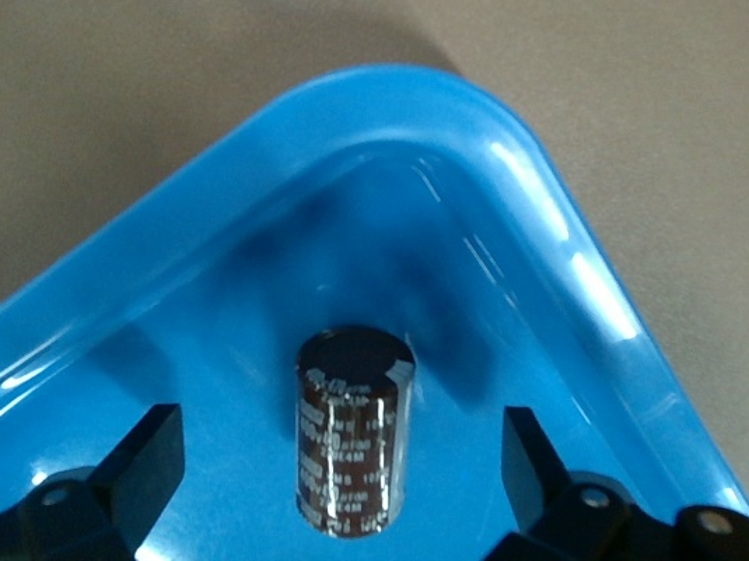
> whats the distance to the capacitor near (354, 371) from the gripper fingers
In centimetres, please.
4.5
